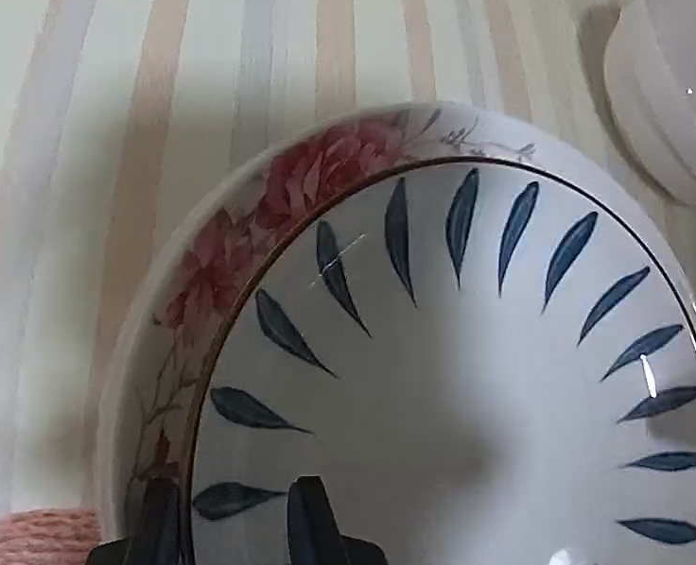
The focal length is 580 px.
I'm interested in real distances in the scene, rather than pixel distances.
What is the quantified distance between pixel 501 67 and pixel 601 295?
0.378ft

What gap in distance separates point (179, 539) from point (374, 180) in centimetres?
9.8

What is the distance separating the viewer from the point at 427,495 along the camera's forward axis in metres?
0.159

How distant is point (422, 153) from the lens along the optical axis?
0.156m

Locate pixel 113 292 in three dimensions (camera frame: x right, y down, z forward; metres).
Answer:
(-0.069, 0.002, 0.161)

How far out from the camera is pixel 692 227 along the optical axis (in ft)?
0.866

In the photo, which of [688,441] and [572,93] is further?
[572,93]

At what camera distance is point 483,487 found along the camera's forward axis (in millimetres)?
167

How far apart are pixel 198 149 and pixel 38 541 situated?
132mm

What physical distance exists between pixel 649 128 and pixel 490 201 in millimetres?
123

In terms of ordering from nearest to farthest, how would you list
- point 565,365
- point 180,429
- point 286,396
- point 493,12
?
point 180,429, point 286,396, point 565,365, point 493,12

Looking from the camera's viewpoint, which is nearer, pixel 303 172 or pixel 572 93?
pixel 303 172

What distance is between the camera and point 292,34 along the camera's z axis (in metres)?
0.207

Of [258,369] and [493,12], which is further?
[493,12]

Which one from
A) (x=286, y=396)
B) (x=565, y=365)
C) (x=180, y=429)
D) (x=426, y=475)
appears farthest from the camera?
(x=565, y=365)

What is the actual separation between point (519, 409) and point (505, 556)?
4.6 centimetres

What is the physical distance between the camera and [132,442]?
0.361 ft

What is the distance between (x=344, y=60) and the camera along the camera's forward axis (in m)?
0.211

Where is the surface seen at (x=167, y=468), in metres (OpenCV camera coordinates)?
(-0.037, 0.039, 0.112)

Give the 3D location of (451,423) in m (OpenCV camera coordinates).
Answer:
(0.032, 0.041, 0.167)

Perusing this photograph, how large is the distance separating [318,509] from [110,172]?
0.411 feet

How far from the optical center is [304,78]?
0.203 m

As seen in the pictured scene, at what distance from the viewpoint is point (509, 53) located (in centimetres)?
24.5
